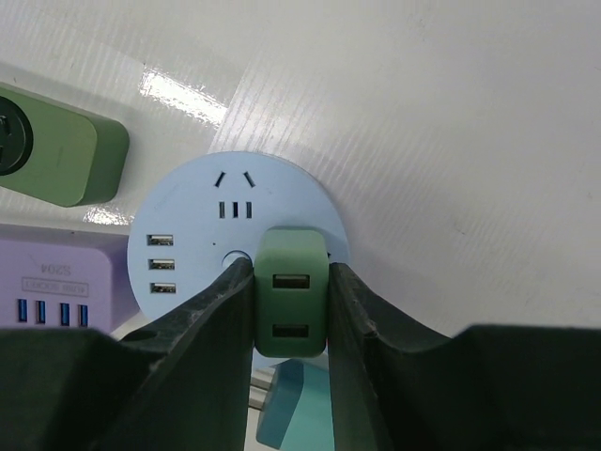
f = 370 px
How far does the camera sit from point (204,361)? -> 7.1 centimetres.
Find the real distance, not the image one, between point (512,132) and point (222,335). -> 18.2 centimetres.
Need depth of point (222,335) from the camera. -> 8.7 centimetres.
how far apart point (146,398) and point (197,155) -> 16.1 centimetres.
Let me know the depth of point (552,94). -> 18.7 centimetres.
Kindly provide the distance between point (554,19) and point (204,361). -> 22.4 centimetres.
